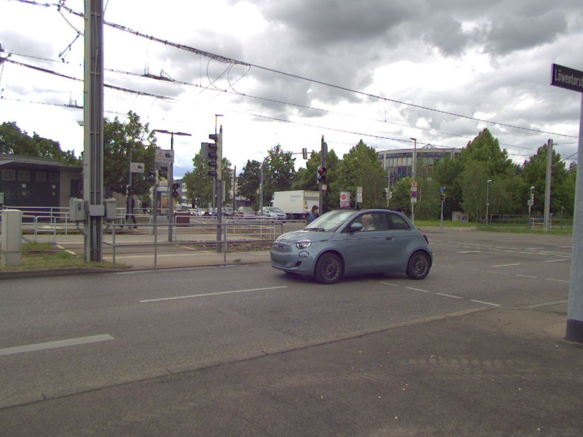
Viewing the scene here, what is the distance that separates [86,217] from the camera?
10.7 meters

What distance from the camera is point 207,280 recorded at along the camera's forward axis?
8998 millimetres

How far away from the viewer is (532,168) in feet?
238

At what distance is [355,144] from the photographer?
64412 mm

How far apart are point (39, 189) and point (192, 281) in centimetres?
2445

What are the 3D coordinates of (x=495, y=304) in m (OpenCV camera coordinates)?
(2.89, 1.18, 7.12)

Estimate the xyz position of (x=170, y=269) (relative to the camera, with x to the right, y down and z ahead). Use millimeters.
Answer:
(-2668, 1074, 10113)

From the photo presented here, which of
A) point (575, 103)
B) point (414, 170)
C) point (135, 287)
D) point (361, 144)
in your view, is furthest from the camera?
point (361, 144)

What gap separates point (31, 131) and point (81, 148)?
175 feet

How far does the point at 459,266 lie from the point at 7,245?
35.8 ft

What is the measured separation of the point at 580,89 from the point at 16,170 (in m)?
28.8

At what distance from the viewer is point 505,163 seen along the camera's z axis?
222ft

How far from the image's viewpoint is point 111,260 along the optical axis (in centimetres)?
1041

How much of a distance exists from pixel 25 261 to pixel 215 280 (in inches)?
173

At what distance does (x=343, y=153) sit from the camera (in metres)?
77.5

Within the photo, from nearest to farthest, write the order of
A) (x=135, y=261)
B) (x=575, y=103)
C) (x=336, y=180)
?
(x=575, y=103) → (x=135, y=261) → (x=336, y=180)

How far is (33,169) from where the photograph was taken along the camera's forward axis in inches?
1106

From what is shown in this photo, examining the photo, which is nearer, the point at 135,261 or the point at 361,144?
the point at 135,261

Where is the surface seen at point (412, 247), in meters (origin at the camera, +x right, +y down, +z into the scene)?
(2.64, 0.62, 10.72)

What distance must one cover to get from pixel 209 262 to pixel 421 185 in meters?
49.9

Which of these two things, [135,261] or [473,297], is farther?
[135,261]

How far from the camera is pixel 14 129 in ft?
154
